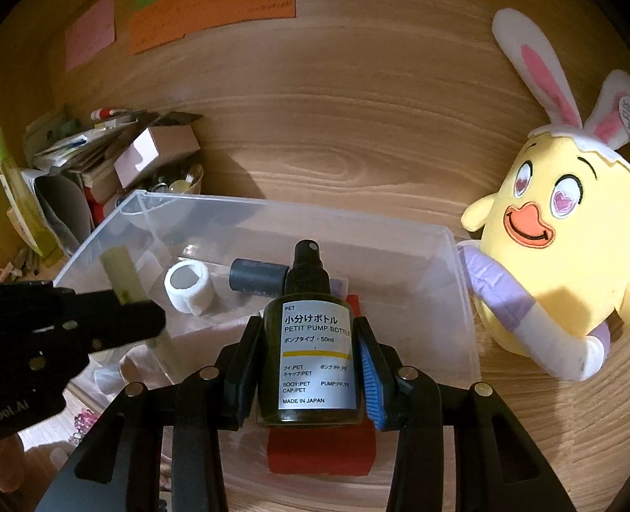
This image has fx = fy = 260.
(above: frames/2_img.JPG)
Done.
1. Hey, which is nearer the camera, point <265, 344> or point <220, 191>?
point <265, 344>
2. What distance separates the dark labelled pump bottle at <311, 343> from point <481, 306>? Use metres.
0.142 meters
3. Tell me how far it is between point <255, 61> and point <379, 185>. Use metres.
0.174 meters
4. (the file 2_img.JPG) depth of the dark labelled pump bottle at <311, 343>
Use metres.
0.087 meters
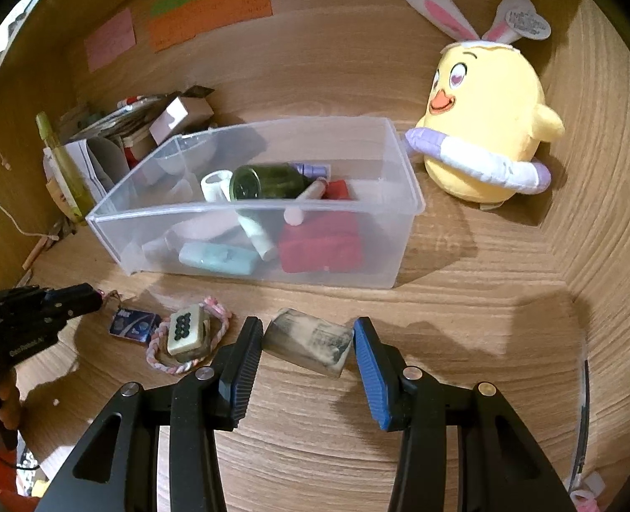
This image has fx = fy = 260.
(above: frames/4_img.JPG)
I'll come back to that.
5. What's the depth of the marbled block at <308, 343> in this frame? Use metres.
0.112 meters
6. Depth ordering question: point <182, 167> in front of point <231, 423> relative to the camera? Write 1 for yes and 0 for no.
0
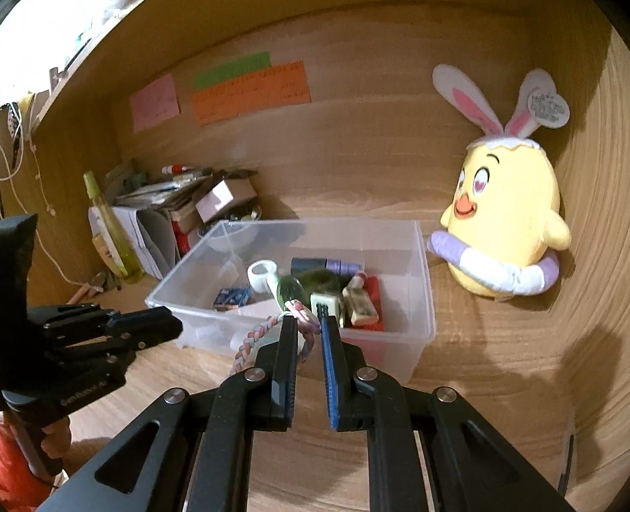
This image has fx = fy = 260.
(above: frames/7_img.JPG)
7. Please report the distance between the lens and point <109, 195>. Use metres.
0.366 meters
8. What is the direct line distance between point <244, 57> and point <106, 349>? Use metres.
0.392 meters
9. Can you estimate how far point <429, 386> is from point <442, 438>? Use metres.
0.168 meters
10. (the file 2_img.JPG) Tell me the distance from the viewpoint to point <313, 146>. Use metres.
0.238 meters
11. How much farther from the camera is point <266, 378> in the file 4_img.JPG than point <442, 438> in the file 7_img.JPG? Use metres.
0.092 meters
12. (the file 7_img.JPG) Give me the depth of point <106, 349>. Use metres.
0.109 meters
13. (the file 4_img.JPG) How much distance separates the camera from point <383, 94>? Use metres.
0.285 meters
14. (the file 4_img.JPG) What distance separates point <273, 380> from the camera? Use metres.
0.140 meters
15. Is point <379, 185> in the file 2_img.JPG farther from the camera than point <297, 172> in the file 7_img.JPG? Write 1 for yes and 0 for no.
0
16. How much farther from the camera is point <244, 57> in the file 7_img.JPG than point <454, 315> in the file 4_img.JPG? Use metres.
0.130 meters
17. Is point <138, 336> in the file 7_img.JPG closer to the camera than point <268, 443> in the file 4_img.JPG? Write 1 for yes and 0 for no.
0
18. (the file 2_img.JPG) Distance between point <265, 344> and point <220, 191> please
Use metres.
0.251 meters
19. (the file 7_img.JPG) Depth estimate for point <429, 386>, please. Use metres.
0.188 meters
